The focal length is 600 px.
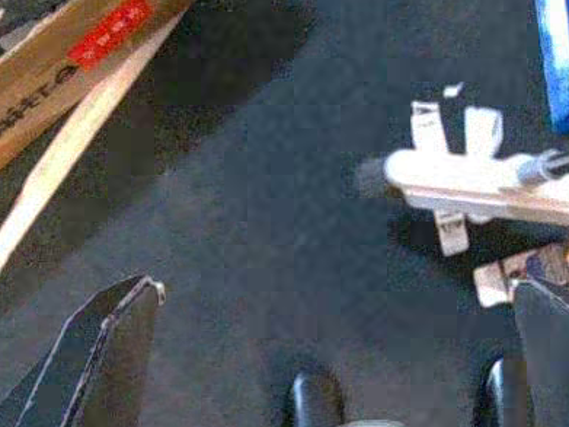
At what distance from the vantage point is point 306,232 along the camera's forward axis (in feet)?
2.192

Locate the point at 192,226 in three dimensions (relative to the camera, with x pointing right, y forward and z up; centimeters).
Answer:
(-10.2, 66.5, -1.4)

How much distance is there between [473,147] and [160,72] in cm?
37.2

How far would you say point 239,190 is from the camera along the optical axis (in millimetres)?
672

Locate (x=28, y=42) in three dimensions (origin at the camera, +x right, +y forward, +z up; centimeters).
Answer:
(-21.5, 50.2, 14.3)

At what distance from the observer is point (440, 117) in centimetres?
68.7

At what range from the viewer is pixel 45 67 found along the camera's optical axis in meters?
0.555

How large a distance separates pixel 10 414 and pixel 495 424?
646 mm

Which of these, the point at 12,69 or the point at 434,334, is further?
the point at 434,334

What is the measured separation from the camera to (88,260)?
2.156ft

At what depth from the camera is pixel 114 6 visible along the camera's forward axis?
55.9 cm

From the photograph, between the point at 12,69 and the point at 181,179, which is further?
the point at 181,179

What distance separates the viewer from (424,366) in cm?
65.3

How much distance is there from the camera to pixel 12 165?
66.0 centimetres

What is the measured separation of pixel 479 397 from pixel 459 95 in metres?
0.346

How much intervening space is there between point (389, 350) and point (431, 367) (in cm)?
5.1

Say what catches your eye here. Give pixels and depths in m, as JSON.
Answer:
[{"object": "dark carpet", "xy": [265, 163], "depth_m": 0.676}]
